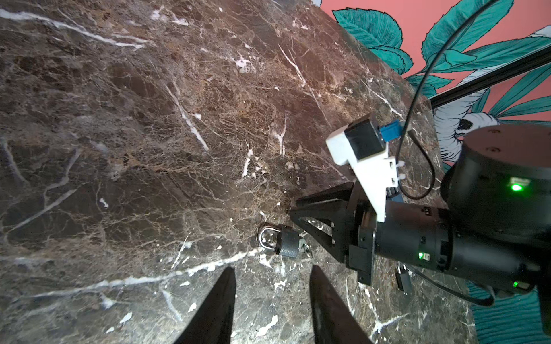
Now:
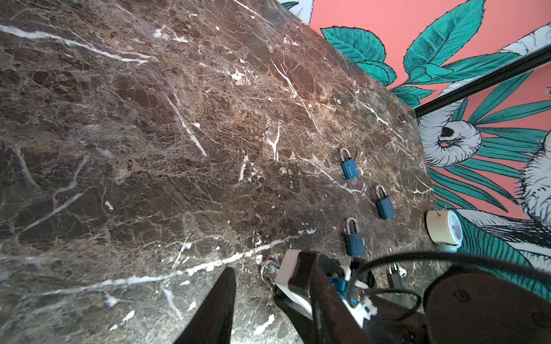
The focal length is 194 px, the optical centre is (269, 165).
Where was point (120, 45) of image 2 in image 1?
[114, 28]
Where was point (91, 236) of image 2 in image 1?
[85, 235]
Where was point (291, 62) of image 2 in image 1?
[300, 48]
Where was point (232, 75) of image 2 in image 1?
[237, 61]
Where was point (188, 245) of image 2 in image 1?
[189, 244]
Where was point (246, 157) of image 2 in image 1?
[250, 151]
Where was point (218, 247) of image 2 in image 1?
[219, 246]
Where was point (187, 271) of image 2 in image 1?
[187, 271]
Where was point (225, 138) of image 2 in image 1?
[228, 130]
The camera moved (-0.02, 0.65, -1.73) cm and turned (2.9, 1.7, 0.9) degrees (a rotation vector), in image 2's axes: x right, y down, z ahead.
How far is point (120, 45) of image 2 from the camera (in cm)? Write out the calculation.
Same point in image 1: (114, 28)
Lens distortion: small, but non-square pixels can throw off triangulation
Estimated depth ≈ 23.2 cm
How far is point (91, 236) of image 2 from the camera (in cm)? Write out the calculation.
Same point in image 1: (85, 235)
Lens distortion: small
With the camera's turn undone = (85, 235) rotated by (-2.9, -1.7, -0.9) degrees = (71, 252)
Disparity in x = 71 - 91 = -20 px
Pixels from centre = 71 - 269 = -198 px
Depth = (focal length × move right - pixels from centre × move ahead) / disparity = (194 × (-0.02) - (-198) × (-1.73)) / (-20) = (-3.88 - 342.54) / (-20) = -346.42 / (-20) = 17.3 cm
